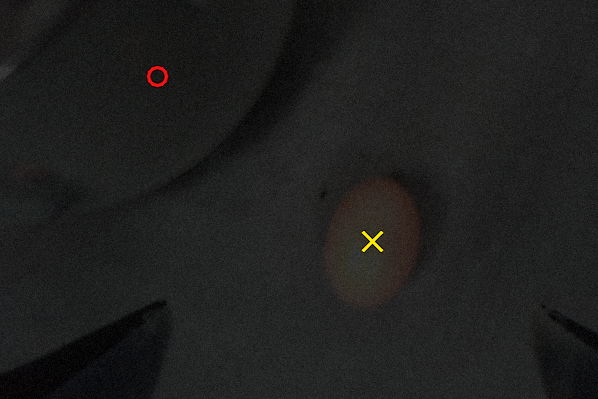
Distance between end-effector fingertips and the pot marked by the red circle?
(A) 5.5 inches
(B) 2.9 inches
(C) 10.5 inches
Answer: A
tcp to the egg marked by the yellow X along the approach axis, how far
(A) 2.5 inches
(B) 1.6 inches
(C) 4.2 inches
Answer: C
